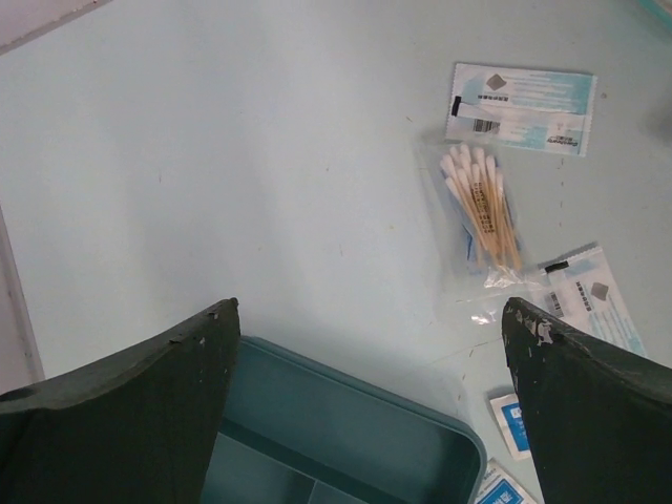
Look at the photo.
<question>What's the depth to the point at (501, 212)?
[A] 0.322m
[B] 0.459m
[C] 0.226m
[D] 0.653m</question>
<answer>[A] 0.322m</answer>
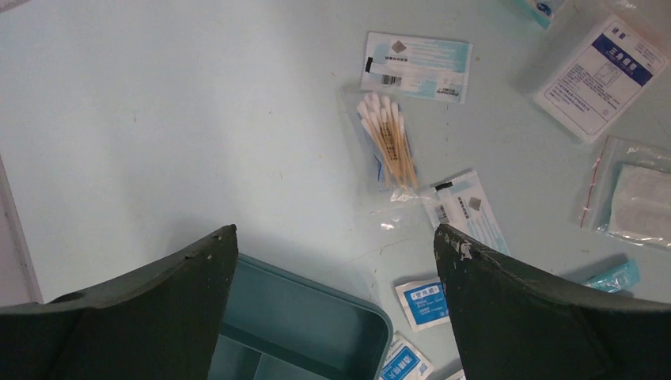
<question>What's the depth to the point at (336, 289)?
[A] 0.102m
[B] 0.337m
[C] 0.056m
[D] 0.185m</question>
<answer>[B] 0.337m</answer>
